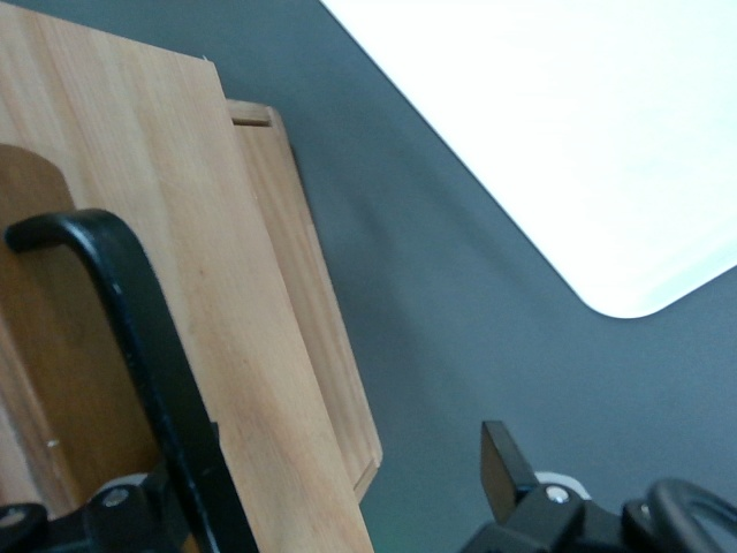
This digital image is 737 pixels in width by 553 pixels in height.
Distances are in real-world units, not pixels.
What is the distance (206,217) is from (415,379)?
0.266 meters

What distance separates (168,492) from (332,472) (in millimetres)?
130

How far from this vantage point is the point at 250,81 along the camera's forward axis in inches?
15.07

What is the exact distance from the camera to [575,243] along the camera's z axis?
31.6 centimetres

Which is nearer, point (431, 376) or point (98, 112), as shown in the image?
point (98, 112)

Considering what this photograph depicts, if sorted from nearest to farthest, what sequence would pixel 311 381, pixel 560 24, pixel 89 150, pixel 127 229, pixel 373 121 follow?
pixel 127 229 < pixel 89 150 < pixel 311 381 < pixel 560 24 < pixel 373 121

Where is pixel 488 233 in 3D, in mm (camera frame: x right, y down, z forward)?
(88, -33, 339)

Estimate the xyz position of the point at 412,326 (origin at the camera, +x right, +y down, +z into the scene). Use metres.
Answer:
(0.034, 0.043, 0.385)

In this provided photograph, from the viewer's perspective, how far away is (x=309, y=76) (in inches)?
14.24

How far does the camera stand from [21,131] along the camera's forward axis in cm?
12.5

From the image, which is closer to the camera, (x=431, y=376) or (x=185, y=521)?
(x=185, y=521)

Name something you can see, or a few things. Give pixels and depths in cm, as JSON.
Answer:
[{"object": "pale panel", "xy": [185, 265], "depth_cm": 17.0}]

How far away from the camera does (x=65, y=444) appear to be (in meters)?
0.115

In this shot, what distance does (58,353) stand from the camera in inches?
4.64

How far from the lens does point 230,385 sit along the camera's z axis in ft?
0.582

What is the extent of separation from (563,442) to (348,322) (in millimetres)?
208

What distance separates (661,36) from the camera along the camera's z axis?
0.268 m

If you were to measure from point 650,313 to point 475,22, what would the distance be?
23.7 centimetres
